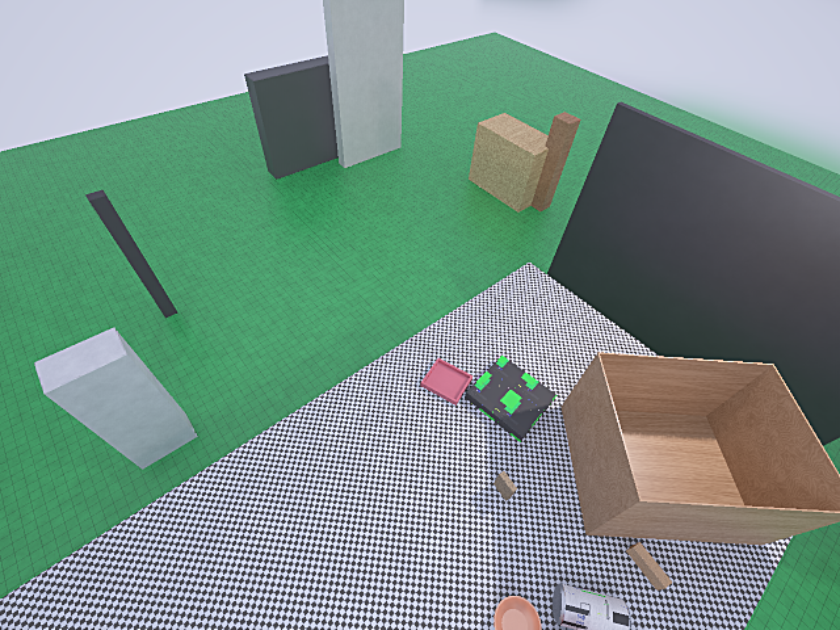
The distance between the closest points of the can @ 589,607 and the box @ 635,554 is 9.0 cm.
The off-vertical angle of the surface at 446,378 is 90°.
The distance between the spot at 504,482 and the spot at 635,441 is 38.1 cm.
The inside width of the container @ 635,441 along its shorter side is 29.5 cm.
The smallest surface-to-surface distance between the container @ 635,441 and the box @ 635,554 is 1.5 cm.
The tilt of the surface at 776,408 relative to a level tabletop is 90°.
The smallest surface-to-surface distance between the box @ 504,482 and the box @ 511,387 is 11.1 cm.
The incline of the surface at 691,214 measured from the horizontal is 90°.
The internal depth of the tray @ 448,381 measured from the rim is 1.2 cm.
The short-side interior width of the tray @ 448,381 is 8.1 cm.
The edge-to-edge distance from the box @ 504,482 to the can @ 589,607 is 17.3 cm.
